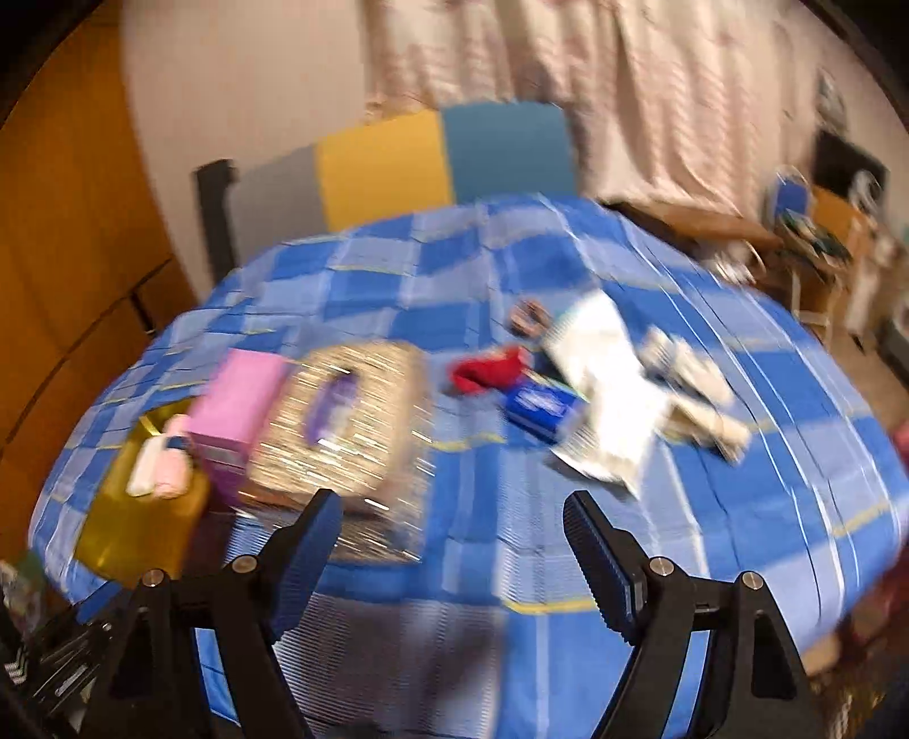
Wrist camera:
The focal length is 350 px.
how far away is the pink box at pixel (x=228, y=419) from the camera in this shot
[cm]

22.4 cm.

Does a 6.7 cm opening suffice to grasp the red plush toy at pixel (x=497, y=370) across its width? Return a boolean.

True

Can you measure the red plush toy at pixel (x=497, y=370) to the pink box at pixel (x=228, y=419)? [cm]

26.3 cm.

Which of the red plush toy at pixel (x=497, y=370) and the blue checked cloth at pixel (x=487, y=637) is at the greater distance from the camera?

The red plush toy.

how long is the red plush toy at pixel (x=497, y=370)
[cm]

8.6 cm.

